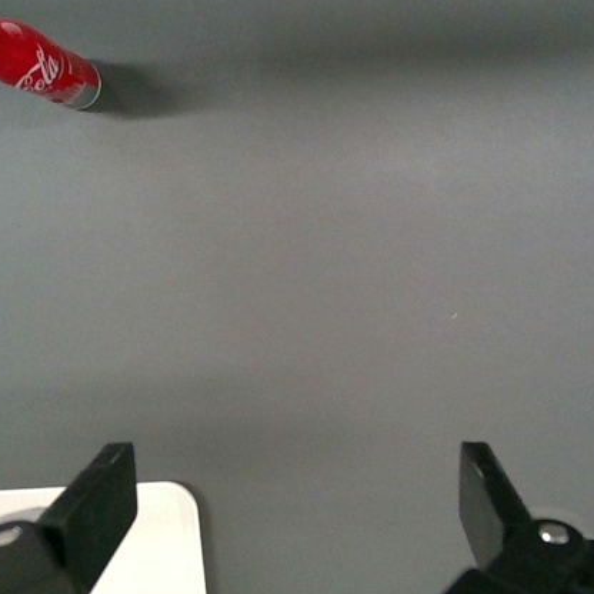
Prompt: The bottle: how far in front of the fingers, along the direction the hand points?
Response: 306 millimeters

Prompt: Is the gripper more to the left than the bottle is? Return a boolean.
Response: False

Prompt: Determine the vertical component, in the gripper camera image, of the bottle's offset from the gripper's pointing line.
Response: Up by 185 millimeters

